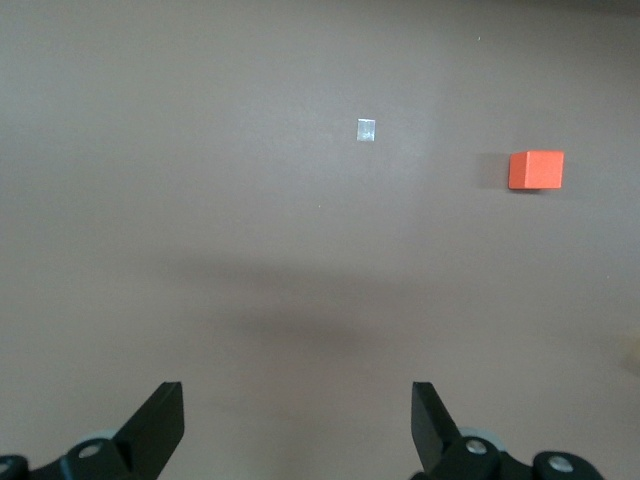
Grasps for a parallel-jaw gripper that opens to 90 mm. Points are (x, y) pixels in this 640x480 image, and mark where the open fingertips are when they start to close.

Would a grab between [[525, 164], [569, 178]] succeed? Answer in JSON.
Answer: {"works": false, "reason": "finger_hits_object"}

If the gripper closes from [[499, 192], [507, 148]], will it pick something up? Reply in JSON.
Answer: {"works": false, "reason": "slips"}

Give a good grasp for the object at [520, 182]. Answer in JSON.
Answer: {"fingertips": [[506, 191], [552, 146]]}

